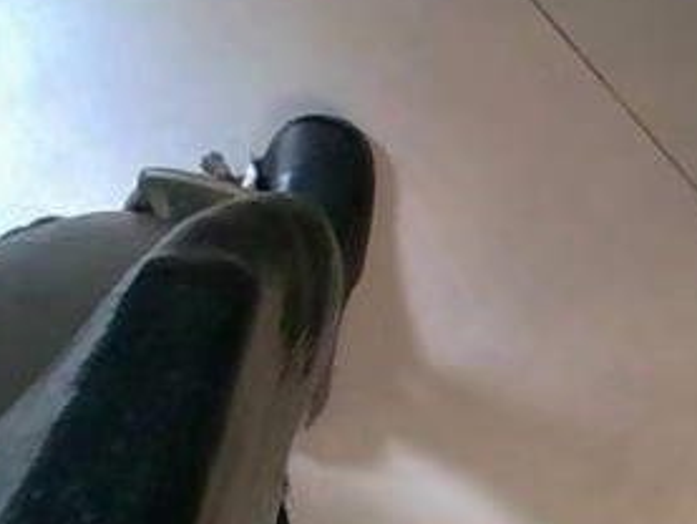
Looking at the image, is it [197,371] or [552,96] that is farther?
[552,96]

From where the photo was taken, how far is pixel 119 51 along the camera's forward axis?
0.62 metres

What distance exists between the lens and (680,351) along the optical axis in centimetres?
62.0

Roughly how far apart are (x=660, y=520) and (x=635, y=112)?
0.857 feet

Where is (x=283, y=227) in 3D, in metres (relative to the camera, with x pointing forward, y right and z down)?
(0.088, -0.005, -0.003)

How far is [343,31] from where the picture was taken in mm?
599

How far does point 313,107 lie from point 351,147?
3.5 cm

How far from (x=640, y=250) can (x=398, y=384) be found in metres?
0.17

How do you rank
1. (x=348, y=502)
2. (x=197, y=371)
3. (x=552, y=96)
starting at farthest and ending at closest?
(x=348, y=502), (x=552, y=96), (x=197, y=371)

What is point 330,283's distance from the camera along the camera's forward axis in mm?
100

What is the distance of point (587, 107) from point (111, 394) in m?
0.56

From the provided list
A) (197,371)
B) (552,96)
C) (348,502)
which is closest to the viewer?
(197,371)

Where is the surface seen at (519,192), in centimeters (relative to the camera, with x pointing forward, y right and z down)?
(61.0, 10.4, -4.2)

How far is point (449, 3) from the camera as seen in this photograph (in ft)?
1.93

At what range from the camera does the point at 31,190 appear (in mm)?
642

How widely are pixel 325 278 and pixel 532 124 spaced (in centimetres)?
51.9

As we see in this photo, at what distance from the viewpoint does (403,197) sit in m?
0.62

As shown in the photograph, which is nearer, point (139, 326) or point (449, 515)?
point (139, 326)

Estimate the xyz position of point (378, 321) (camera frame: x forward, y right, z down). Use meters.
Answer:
(0.641, 0.020, 0.035)

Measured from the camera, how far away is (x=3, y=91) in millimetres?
629

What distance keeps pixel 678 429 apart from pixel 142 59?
39.8cm

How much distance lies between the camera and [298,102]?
61.3 centimetres
